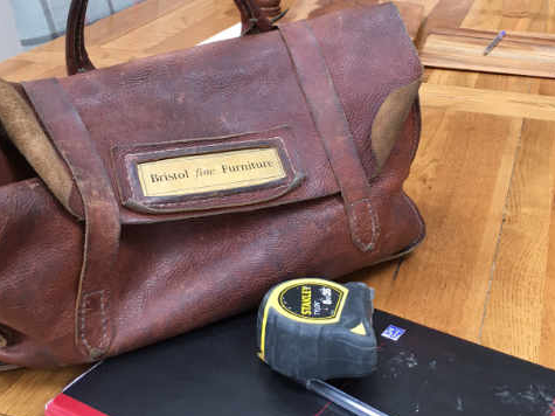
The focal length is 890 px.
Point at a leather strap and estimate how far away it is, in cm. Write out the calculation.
Location: (94, 214)
Endpoints: (54, 78), (108, 349)
Apparent size = sqrt((108 - 54)**2 + (349 - 78)**2) = 276 px
Physical size ~ 18.4 cm
Distance from the camera = focal length * physical size / apparent size = 890 * 18.4 / 276 = 59.3 cm
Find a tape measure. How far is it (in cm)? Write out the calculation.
Location: (318, 330)
Endpoints: (257, 324), (375, 337)
Apparent size = sqrt((375 - 257)**2 + (337 - 324)**2) = 119 px
Physical size ~ 7.8 cm
Distance from the camera = focal length * physical size / apparent size = 890 * 7.8 / 119 = 58.3 cm
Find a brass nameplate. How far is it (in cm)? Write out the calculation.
Location: (210, 172)
Endpoints: (140, 180), (283, 165)
Apparent size = sqrt((283 - 140)**2 + (180 - 165)**2) = 144 px
Physical size ~ 10.0 cm
Distance from the camera = focal length * physical size / apparent size = 890 * 10.0 / 144 = 61.8 cm
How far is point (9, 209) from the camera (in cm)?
55.2
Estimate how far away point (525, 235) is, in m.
0.762
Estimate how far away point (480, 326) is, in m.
0.661
